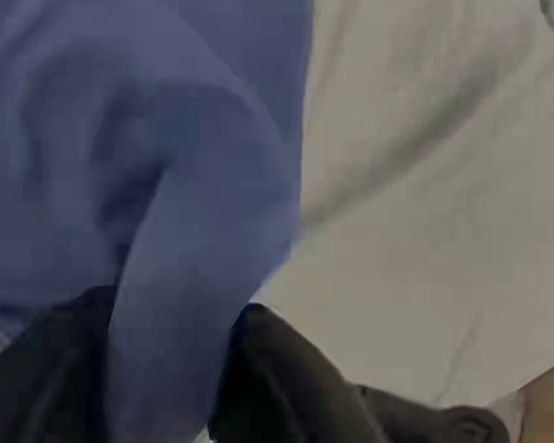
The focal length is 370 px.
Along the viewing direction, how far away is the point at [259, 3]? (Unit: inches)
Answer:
Approximately 5.9 in
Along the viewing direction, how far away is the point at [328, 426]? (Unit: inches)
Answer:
Approximately 2.5 in
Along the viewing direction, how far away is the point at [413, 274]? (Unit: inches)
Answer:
Approximately 6.5 in
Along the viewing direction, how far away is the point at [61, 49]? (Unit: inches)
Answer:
Approximately 4.5 in
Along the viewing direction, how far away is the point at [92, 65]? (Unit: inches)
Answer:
Approximately 4.6 in
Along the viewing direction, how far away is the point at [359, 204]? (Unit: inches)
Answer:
Approximately 6.3 in
